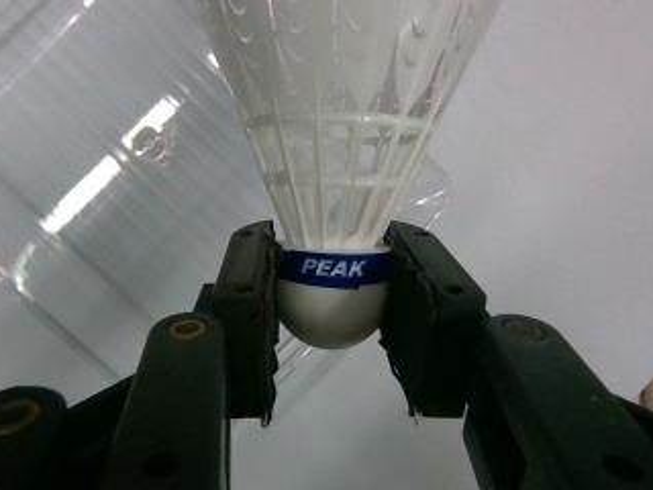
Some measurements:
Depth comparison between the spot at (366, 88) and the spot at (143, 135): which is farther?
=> The spot at (143, 135) is further.
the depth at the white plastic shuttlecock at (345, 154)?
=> I'd estimate 7 cm.
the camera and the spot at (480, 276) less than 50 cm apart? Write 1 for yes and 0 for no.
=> 1
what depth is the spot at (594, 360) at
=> Roughly 29 cm from the viewpoint.
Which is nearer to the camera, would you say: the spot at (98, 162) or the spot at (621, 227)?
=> Should be the spot at (98, 162).
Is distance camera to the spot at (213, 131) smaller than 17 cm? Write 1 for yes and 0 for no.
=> 0
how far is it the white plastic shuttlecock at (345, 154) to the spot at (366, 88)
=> I get 1 cm.
